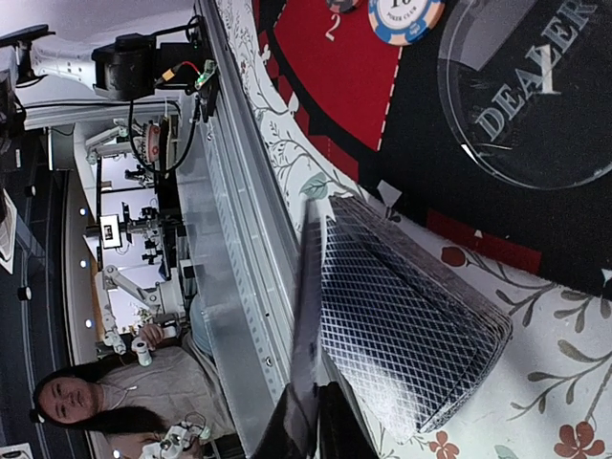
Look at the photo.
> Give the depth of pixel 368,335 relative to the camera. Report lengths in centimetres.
11.3cm.
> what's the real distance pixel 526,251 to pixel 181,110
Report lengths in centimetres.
73.9cm.
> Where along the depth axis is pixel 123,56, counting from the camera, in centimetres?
32.1cm.
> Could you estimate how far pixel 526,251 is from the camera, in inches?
3.0in.
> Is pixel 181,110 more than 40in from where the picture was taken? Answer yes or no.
No.
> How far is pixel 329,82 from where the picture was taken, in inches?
5.9in.
